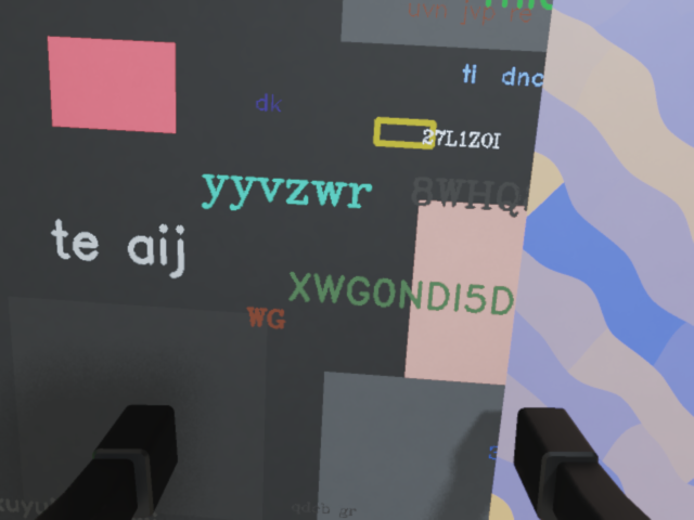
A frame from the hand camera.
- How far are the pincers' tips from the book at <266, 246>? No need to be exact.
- I estimate 4 centimetres.
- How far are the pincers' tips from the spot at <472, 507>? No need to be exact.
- I estimate 4 centimetres.
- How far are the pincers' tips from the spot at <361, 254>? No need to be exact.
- I estimate 3 centimetres.
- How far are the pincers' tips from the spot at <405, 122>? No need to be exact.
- I estimate 6 centimetres.
